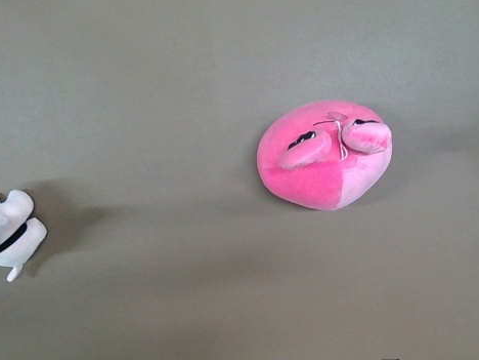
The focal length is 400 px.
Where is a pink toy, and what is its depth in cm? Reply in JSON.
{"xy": [321, 156], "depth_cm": 46.0}
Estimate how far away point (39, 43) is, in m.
0.591
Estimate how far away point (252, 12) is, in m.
0.583
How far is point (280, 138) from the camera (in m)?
0.525
